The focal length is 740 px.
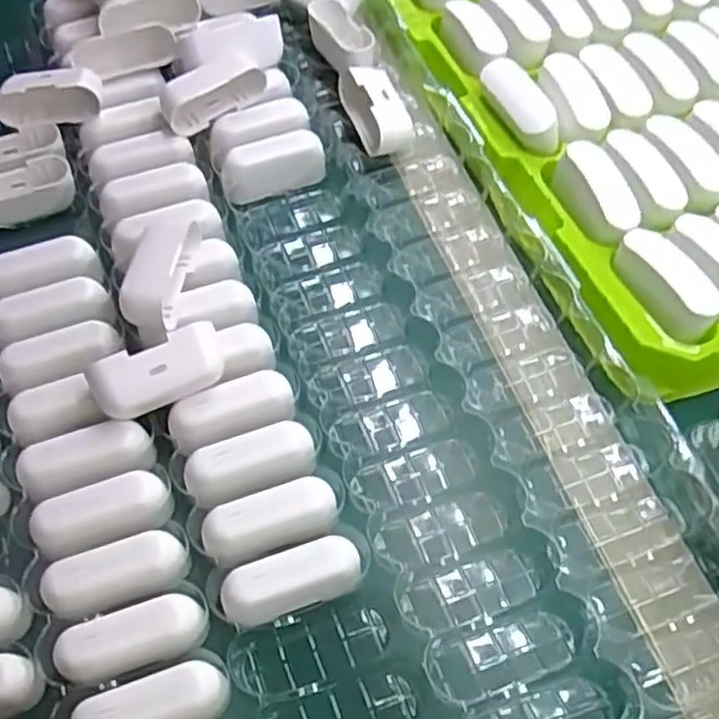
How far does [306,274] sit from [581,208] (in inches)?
6.24

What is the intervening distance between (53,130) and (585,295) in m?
0.326

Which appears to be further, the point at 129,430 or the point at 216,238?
the point at 216,238

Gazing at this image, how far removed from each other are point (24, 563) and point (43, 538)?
1.4 centimetres

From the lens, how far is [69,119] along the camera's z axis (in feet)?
1.503

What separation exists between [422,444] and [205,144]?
230 millimetres

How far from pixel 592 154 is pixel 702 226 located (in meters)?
0.073

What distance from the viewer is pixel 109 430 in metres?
0.346

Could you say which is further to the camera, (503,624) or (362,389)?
(362,389)

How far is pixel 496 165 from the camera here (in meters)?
0.457

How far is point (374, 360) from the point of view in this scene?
1.319ft

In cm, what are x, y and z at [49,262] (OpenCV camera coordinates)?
(-17.0, -5.2, 40.2)

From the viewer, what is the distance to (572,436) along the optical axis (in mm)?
379

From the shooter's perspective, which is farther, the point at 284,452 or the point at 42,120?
the point at 42,120

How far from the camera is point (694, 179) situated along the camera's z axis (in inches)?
17.51

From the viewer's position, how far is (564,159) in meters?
0.450

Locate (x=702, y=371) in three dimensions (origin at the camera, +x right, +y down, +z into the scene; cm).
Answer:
(17.8, 0.8, 39.8)

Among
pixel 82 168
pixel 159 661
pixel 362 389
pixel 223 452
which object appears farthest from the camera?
pixel 82 168

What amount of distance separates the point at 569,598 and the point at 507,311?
0.163m

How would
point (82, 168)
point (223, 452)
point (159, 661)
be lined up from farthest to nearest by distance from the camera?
point (82, 168)
point (223, 452)
point (159, 661)

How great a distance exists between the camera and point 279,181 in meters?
0.459

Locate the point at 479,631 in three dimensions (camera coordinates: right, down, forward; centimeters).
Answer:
(5.4, 12.2, 32.1)

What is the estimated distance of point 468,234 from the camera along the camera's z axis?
45.5cm
